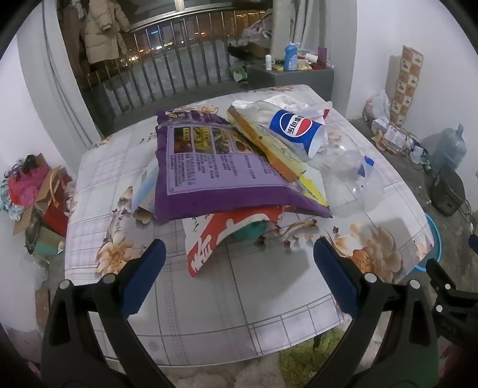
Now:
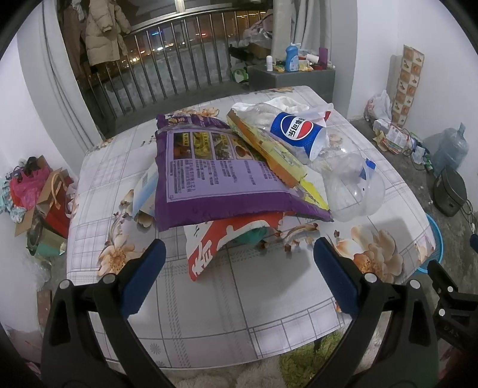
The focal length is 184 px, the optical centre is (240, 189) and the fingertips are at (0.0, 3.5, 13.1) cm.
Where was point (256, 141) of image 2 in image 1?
[256, 137]
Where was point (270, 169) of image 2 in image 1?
[270, 164]
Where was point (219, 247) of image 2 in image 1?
[219, 241]
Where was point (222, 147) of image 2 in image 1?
[222, 142]
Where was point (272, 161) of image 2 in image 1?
[272, 156]
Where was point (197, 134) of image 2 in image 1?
[198, 129]
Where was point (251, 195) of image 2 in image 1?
[252, 188]
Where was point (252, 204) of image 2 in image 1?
[252, 198]
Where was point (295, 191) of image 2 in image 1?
[294, 186]
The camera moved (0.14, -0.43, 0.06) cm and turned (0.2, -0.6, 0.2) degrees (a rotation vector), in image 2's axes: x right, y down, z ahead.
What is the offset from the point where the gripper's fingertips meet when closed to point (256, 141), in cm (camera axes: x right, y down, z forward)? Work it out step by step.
Same point in image 1: (256, 137)
Lens distortion: small
Corrected for the turn = (256, 137) rotated by (-0.2, 0.6, -0.2) degrees = (258, 138)
Shift in y = 138 - 141 = -3 px, too small to triangulate
Estimated depth: about 16.8 cm
Right of the camera = (x - centre x) * depth / focal length = (256 - 240) * 16.8 / 184 = 1.5 cm
Down from the camera = (y - centre y) * depth / focal length = (141 - 189) * 16.8 / 184 = -4.4 cm
From the fingertips = (right, down, depth) - fingertips = (1.5, -4.4, 16.8) - (0.0, 3.5, 13.1) = (1.5, -7.9, 3.7) cm
If I closed now, would that point be between the fingertips? no
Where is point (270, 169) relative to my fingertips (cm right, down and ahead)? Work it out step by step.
Same point in image 1: (270, 164)
Lens distortion: small
Corrected for the turn = (270, 164) rotated by (-0.2, 0.6, -0.2) degrees = (272, 165)
Shift in y = 165 - 169 = -4 px, too small to triangulate
Estimated depth: about 16.3 cm
Right of the camera = (x - centre x) * depth / focal length = (270 - 240) * 16.3 / 184 = 2.7 cm
Down from the camera = (y - centre y) * depth / focal length = (169 - 189) * 16.3 / 184 = -1.8 cm
From the fingertips = (right, down, depth) - fingertips = (2.7, -1.8, 16.3) - (0.0, 3.5, 13.1) = (2.7, -5.3, 3.2) cm
If I closed now, would that point be between the fingertips? no
